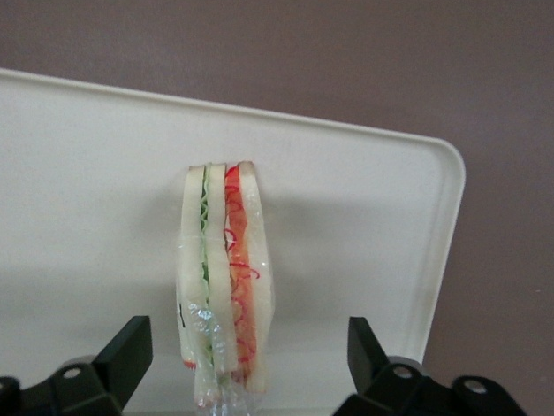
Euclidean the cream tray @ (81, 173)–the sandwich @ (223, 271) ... 121 millimetres
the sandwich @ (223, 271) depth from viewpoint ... 183 millimetres
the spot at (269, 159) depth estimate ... 242 millimetres
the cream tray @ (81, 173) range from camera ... 223 millimetres
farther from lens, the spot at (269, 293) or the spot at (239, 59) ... the spot at (239, 59)
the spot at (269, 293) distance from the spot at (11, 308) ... 183 millimetres
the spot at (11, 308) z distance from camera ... 232 millimetres
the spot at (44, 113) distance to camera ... 213 millimetres
